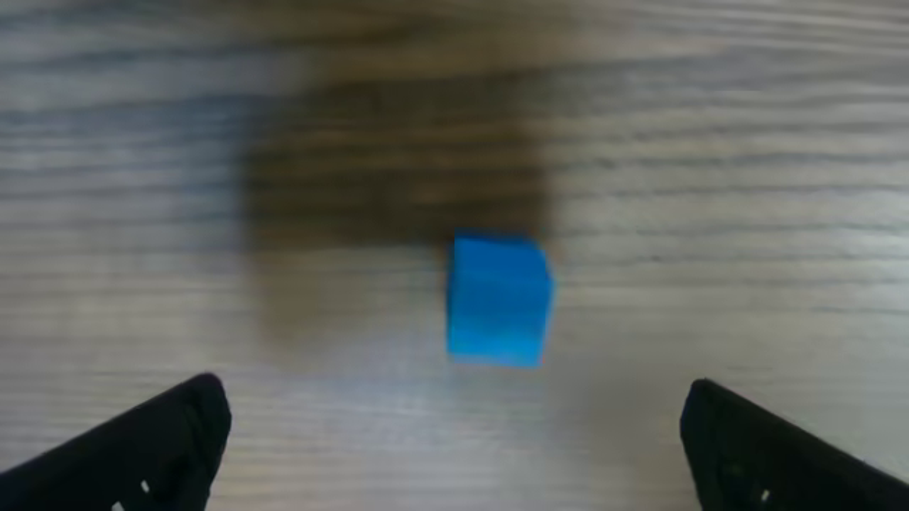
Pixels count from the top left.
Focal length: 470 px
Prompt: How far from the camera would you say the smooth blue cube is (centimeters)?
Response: 12.5 cm

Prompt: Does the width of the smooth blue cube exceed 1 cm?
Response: yes

